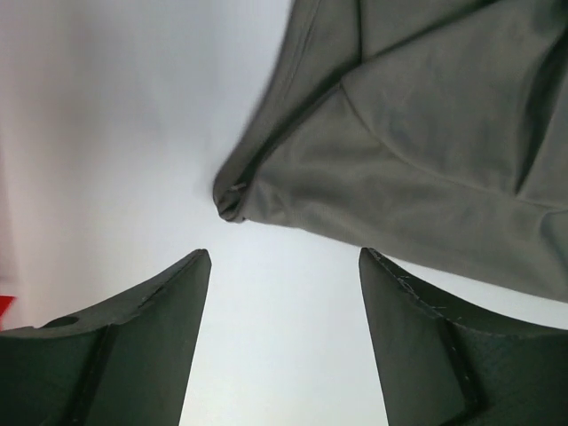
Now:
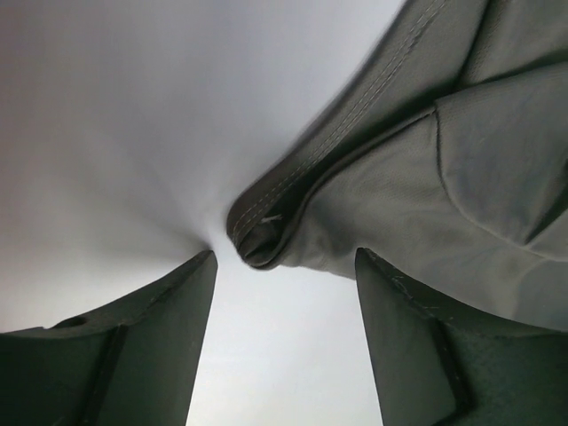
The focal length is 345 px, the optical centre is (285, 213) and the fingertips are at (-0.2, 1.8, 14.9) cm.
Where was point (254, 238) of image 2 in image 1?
[225, 201]
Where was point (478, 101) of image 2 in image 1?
[379, 69]
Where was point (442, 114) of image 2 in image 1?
[346, 86]
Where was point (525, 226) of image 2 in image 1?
[509, 177]
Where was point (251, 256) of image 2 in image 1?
[223, 213]
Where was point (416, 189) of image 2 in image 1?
[358, 149]
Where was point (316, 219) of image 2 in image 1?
[268, 183]
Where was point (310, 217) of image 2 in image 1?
[261, 183]
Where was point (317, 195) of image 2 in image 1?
[264, 166]
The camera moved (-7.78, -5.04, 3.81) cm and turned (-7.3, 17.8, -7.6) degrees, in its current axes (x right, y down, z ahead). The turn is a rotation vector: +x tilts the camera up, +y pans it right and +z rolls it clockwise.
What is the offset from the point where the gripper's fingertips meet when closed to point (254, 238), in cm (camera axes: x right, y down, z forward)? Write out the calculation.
In image 1: (225, 201)
Lens distortion: small
With the camera's turn undone = (225, 201) rotated by (7.3, -17.8, 7.6) degrees = (108, 136)
Disparity in x = 108 − 254 = -146 px
Pixels from centre = 108 − 285 = -177 px
Depth = (focal length × move right − pixels from centre × move ahead) / disparity = (345 × (-7.78) − (-177) × 3.81) / (-146) = (-2684.1 − (-674.37)) / (-146) = -2009.73 / (-146) = 13.8 cm
Right of the camera = (x − centre x) × depth / focal length = (254 − 285) × 13.8 / 345 = -1.2 cm
Down from the camera = (y − centre y) × depth / focal length = (238 − 213) × 13.8 / 345 = 1.0 cm
From the fingertips = (right, down, depth) − fingertips = (-1.2, 1.0, 13.8) − (-0.2, 1.8, 14.9) = (-1.0, -0.8, -1.1) cm
If I closed now, would that point be between the fingertips? maybe
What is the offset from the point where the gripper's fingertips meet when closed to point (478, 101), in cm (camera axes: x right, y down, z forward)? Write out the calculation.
In image 1: (379, 69)
Lens distortion: small
With the camera's turn undone = (379, 69) rotated by (7.3, -17.8, 7.6) degrees = (293, 29)
Disparity in x = 293 − 478 = -185 px
Pixels from centre = 293 − 285 = 8 px
Depth = (focal length × move right − pixels from centre × move ahead) / disparity = (345 × (-7.78) − 8 × 3.81) / (-185) = (-2684.1 − 30.48) / (-185) = -2714.58 / (-185) = 14.7 cm
Right of the camera = (x − centre x) × depth / focal length = (478 − 285) × 14.7 / 345 = 8.2 cm
Down from the camera = (y − centre y) × depth / focal length = (101 − 213) × 14.7 / 345 = -4.8 cm
From the fingertips = (right, down, depth) − fingertips = (8.2, -4.8, 14.7) − (-0.2, 1.8, 14.9) = (8.4, -6.6, -0.2) cm
If I closed now, would that point be between the fingertips? no
